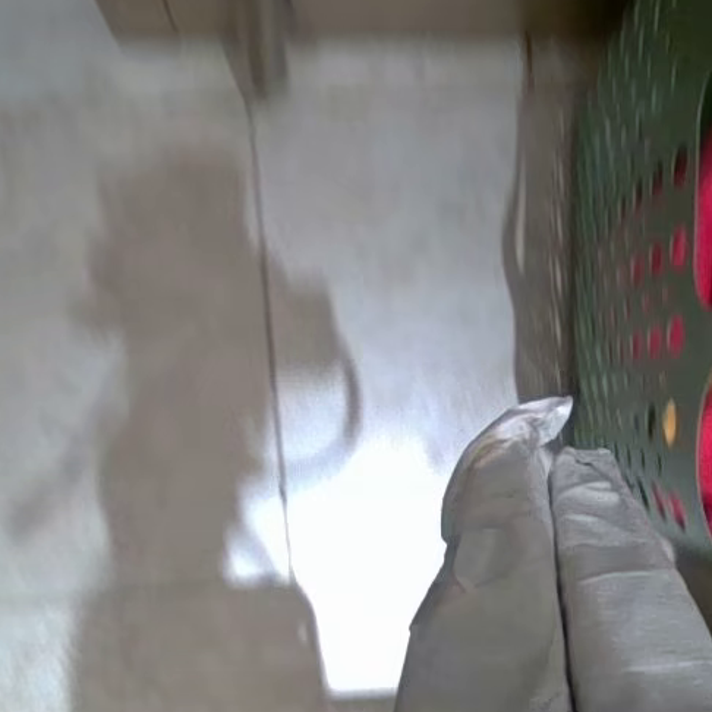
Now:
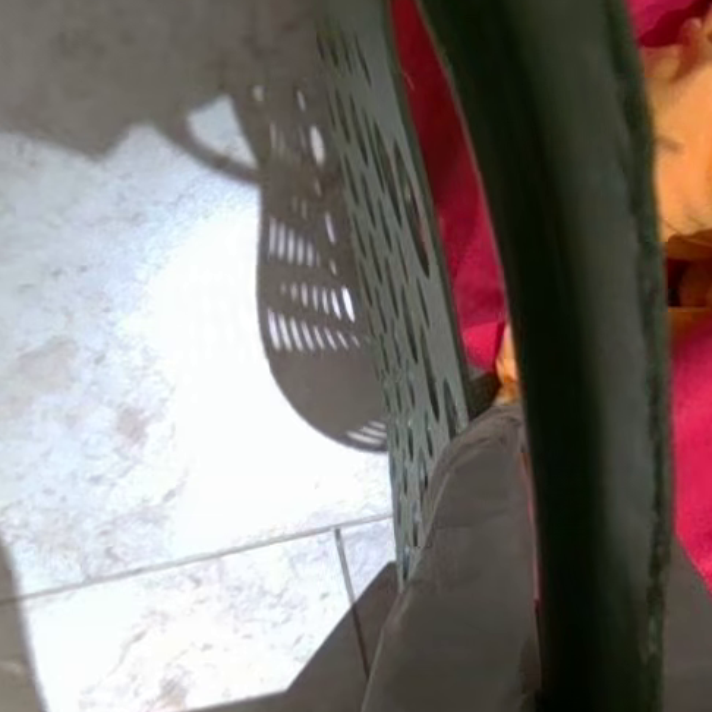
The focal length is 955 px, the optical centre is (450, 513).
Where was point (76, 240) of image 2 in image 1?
[429, 326]
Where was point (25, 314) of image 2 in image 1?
[384, 369]
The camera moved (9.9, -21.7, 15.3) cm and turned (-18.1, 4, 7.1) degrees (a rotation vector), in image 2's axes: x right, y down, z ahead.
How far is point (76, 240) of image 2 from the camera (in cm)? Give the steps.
In image 1: (429, 326)
Lens distortion: small
Corrected for the turn = (429, 326) rotated by (18.1, -4, -7.1) degrees = (309, -12)
Disparity in y = -12 - 240 = -252 px
Pixels from centre = -12 - 513 = -525 px
Depth = (focal length * move down - pixels from centre * move ahead) / disparity = (955 * (-21.7) - (-525) * 15.3) / (-252) = (-20723.5 - (-8032.5)) / (-252) = -12691 / (-252) = 50.4 cm
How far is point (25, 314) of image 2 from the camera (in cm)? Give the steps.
In image 1: (384, 369)
Lens distortion: small
Corrected for the turn = (384, 369) rotated by (18.1, -4, -7.1) degrees = (266, 47)
Disparity in y = 47 - 314 = -267 px
Pixels from centre = 47 - 513 = -466 px
Depth = (focal length * move down - pixels from centre * move ahead) / disparity = (955 * (-21.7) - (-466) * 15.3) / (-267) = (-20723.5 - (-7129.8)) / (-267) = -13593.7 / (-267) = 50.9 cm
